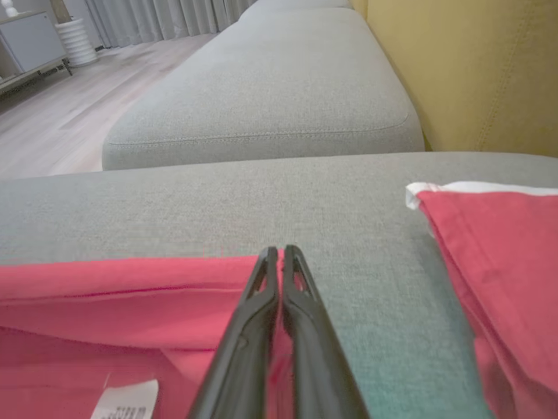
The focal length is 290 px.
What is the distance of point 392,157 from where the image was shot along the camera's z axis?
0.30 m

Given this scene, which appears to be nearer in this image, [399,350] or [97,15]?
[399,350]

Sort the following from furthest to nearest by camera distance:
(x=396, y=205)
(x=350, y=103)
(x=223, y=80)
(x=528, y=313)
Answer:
(x=223, y=80) → (x=350, y=103) → (x=396, y=205) → (x=528, y=313)

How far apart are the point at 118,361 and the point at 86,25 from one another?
4.16 meters

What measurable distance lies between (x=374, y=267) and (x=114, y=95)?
218.5 cm

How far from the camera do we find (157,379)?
12.1cm

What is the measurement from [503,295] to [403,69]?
654 mm

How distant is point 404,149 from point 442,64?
15.9 centimetres

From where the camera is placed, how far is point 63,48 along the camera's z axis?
2428 millimetres

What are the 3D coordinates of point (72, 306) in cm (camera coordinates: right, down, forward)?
(-10.2, 4.8, 13.5)

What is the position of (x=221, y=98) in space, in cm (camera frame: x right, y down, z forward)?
(-9.8, -18.9, 50.0)

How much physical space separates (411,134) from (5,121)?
2.43 metres

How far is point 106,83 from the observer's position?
7.016ft

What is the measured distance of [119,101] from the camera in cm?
176.9

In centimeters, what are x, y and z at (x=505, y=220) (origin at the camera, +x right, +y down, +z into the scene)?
(11.7, 0.6, 14.6)

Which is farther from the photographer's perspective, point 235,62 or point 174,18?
point 174,18

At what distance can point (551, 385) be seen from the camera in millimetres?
86

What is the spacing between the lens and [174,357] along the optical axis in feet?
0.41

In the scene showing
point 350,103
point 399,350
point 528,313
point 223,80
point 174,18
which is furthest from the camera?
point 174,18

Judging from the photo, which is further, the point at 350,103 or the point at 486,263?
the point at 350,103

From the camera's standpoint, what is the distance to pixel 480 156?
0.29 meters

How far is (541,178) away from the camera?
248 mm

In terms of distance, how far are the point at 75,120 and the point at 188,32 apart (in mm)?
2166
